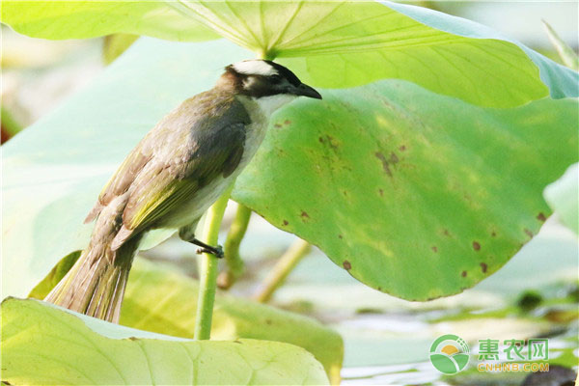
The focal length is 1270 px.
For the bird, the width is 7.2 cm.
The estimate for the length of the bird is 17.1 cm.
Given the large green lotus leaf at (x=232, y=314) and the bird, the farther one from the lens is the large green lotus leaf.
